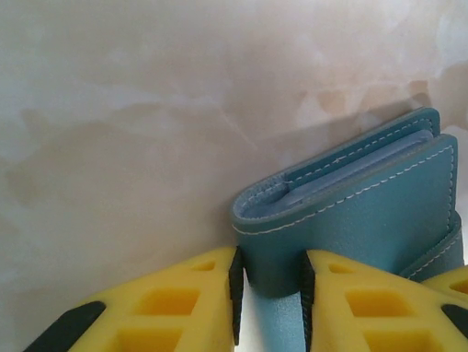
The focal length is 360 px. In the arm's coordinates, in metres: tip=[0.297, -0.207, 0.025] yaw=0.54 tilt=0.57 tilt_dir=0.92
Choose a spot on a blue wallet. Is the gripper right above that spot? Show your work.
Blue wallet: at (371, 202)
Going straight down, the gripper lands at: (273, 266)
Gap right in the picture ≈ 0.027 m
Gap up in the picture ≈ 0.014 m
Picture right, in the arm's axes = (cos(yaw), sin(yaw)) = (cos(0.54), sin(0.54)) = (0.858, 0.514)
Picture up, in the arm's axes = (-sin(yaw), cos(yaw)) = (-0.514, 0.858)
Move = gap right × picture right + gap up × picture up = 0.027 × (0.858, 0.514) + 0.014 × (-0.514, 0.858) = (0.016, 0.026) m
Goal = tip + move = (0.297, -0.207) + (0.016, 0.026) = (0.313, -0.181) m
Distance to move = √(0.016² + 0.026²) = 0.031 m
Lined up (within 0.02 m)? 0.031 ≥ 0.02, so no
